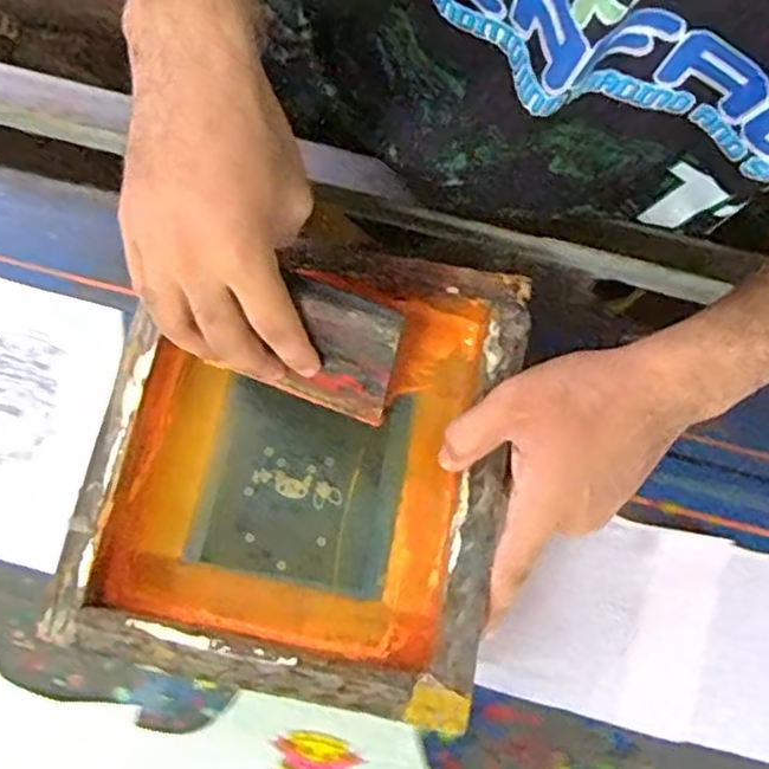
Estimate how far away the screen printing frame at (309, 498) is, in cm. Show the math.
Endpoints: (345, 245), (261, 692)
Actual size ≈ 25.7 cm
Size in the image = √((345 − 261)² + (692 − 245)²) = 455 px
Focal length ≈ 760 px
Depth = focal length × actual size ÷ size in the image = 760 × 25.7 ÷ 455 = 42.9 cm
